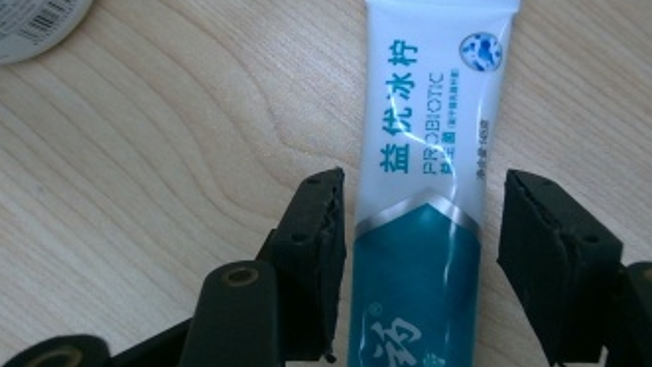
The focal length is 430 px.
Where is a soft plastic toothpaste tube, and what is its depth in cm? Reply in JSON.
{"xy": [438, 26], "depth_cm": 12.1}
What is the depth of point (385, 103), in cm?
11.8
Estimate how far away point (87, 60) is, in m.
0.139
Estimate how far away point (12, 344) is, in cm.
13.3
